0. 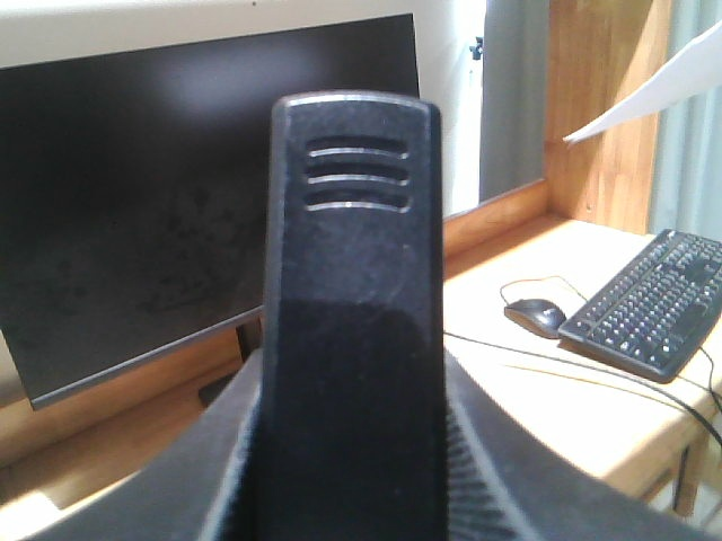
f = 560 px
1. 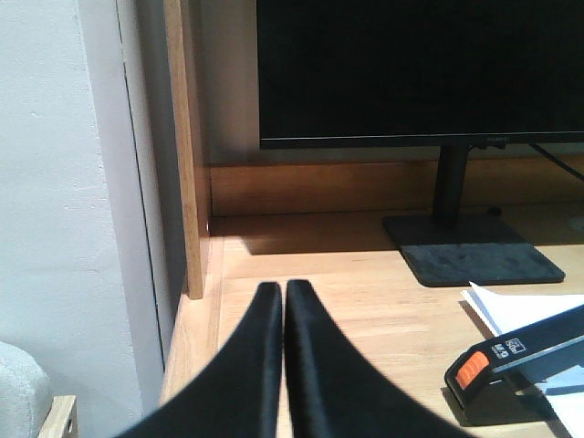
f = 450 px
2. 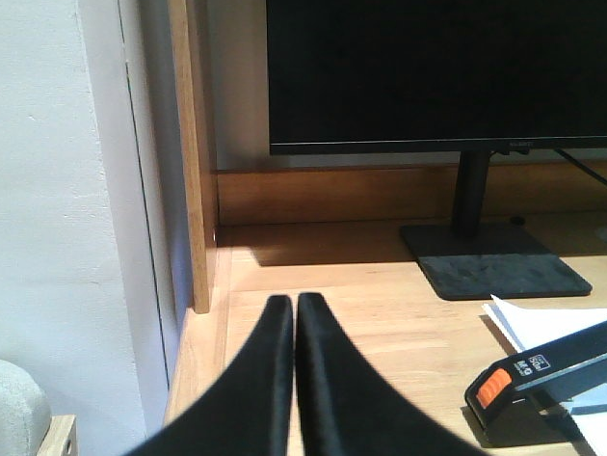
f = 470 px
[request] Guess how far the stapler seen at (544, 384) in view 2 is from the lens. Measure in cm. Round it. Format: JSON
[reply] {"estimate_cm": 34}
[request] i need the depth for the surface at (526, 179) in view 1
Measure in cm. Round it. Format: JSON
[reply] {"estimate_cm": 71}
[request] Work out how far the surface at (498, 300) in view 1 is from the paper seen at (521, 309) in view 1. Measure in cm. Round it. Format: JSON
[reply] {"estimate_cm": 2}
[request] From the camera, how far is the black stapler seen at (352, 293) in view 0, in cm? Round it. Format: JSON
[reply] {"estimate_cm": 9}
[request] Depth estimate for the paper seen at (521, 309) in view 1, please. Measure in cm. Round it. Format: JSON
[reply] {"estimate_cm": 47}
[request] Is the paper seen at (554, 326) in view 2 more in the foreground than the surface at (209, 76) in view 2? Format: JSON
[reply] {"estimate": true}
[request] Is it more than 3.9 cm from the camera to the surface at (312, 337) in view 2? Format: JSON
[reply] {"estimate": true}
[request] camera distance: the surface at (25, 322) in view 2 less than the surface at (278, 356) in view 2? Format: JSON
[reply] {"estimate": false}
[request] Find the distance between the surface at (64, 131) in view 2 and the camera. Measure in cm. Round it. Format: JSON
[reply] {"estimate_cm": 39}
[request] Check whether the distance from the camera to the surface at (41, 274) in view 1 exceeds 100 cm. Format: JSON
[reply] {"estimate": false}
